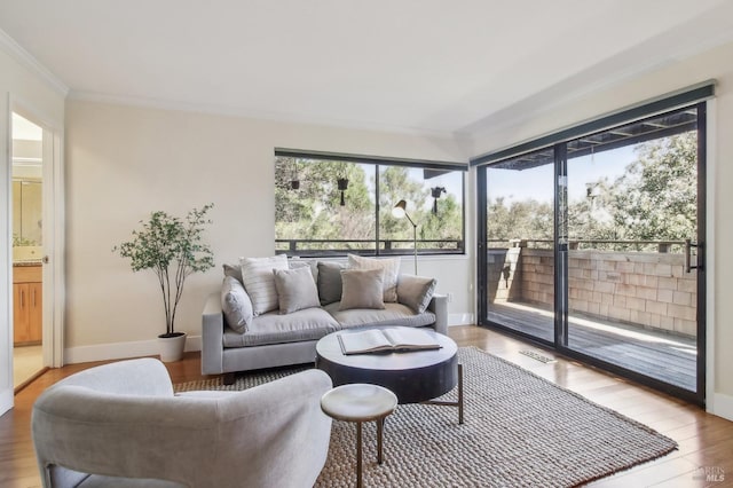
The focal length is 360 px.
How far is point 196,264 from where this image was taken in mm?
3564

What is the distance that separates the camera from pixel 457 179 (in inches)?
187

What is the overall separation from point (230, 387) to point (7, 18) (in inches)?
110

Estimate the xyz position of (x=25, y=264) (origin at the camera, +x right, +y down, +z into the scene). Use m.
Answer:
(-3.61, 0.21, 3.78)

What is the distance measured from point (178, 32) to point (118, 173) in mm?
1708

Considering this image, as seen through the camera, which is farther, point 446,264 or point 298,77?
point 446,264

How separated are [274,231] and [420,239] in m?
1.84

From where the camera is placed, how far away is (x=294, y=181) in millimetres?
4027

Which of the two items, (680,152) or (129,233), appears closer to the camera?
(680,152)

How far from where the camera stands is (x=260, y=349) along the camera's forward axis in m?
2.82

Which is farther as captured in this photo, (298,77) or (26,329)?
(26,329)

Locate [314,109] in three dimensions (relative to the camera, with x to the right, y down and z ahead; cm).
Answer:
(-55, -142, 376)

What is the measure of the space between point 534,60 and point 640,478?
2.70 meters

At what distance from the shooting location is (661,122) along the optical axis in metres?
2.72

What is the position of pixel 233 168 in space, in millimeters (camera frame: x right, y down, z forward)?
(-1395, -784, 3734)

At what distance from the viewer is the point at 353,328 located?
3064 millimetres

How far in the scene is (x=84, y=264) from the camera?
10.8 ft

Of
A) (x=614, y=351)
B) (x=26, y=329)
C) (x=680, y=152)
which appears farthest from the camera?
(x=26, y=329)

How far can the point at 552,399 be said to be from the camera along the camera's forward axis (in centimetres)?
252

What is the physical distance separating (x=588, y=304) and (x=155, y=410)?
3.57 metres

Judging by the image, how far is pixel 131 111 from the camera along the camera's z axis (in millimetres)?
3439

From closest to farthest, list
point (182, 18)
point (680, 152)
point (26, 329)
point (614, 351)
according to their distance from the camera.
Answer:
point (182, 18), point (680, 152), point (614, 351), point (26, 329)

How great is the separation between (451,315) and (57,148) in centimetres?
445
